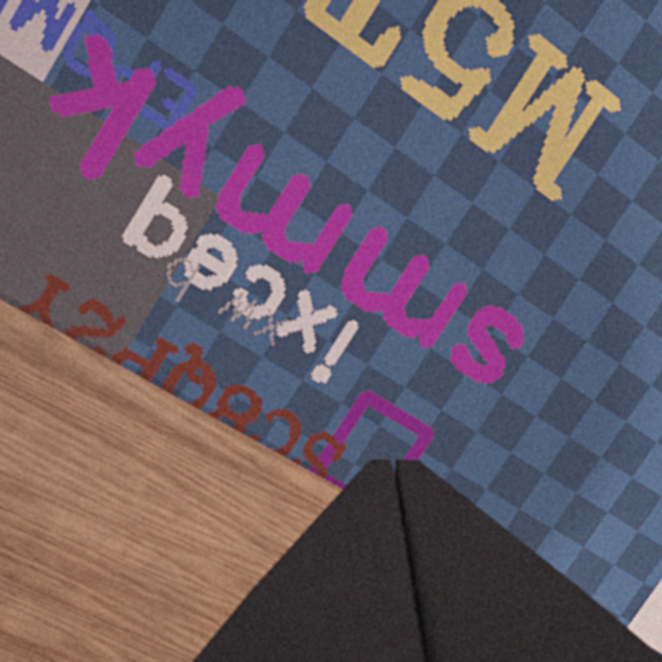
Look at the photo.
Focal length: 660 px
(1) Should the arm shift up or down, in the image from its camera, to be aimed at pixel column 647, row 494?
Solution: Down
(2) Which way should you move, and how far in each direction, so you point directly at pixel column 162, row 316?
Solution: 44 millimetres left, 2 millimetres up
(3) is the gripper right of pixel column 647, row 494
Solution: No
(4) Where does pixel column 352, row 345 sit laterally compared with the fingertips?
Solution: 4 millimetres left
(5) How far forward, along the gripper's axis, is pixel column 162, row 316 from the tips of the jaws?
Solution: Approx. 44 millimetres
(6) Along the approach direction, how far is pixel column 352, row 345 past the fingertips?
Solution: Approx. 48 millimetres
